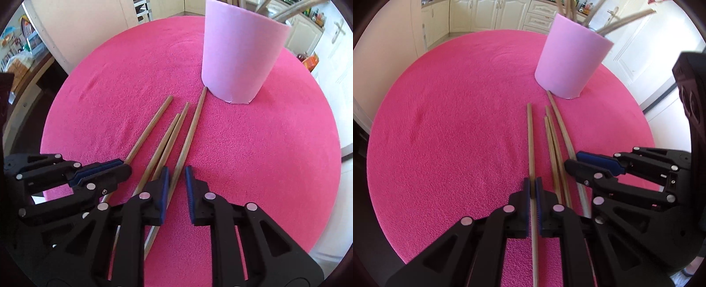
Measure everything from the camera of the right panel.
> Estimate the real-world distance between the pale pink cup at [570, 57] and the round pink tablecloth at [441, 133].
16.7 cm
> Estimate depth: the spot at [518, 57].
20.8 cm
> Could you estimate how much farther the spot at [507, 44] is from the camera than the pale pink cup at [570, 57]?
9.4 cm
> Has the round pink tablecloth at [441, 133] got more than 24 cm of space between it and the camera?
no
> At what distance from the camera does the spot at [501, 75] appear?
17.5 cm
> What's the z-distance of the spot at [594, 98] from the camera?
21.3 cm
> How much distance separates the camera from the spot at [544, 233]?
6.8 cm
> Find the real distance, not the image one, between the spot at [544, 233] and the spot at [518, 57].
25.9 cm
